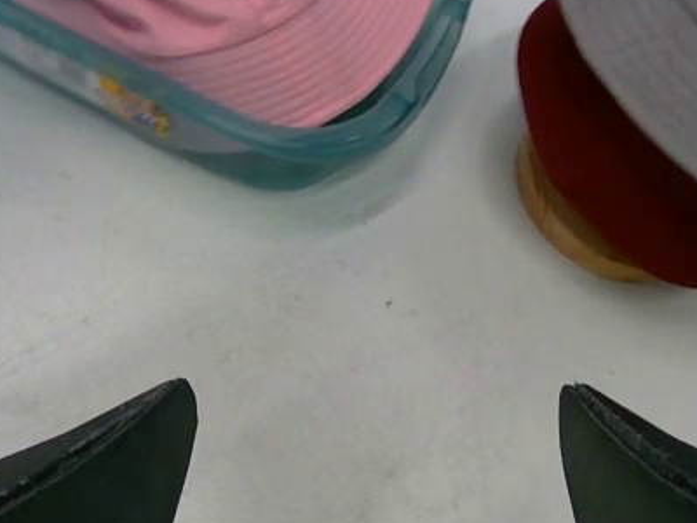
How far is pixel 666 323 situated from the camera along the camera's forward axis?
456 mm

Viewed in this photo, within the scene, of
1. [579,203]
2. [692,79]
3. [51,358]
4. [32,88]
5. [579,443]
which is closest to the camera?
[579,443]

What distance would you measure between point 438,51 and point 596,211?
0.450 ft

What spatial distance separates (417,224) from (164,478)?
340 mm

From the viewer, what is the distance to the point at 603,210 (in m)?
0.393

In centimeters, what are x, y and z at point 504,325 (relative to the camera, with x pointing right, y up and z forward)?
(9.9, -4.0, 42.9)

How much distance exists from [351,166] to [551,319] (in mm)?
167

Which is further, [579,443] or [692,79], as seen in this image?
[692,79]

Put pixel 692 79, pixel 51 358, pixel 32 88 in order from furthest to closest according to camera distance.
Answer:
pixel 32 88 > pixel 51 358 > pixel 692 79

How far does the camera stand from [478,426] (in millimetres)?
390

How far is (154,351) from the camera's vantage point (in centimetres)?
37.6

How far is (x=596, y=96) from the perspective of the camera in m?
0.375

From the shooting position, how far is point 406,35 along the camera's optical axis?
43.5 cm

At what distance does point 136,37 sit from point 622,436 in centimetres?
35.2

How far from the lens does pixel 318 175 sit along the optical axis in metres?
0.444

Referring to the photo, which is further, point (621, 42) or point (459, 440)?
point (459, 440)

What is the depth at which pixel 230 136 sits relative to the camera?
359mm

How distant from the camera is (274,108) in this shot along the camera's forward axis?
40.1 centimetres

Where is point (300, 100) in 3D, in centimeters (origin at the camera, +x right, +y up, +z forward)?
(-2.7, 9.2, 40.4)

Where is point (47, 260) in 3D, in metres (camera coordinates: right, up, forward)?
(-0.165, 0.000, 0.390)

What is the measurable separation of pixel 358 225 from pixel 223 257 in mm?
88

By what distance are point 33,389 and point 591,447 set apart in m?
0.311

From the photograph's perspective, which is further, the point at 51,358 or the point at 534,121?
the point at 534,121
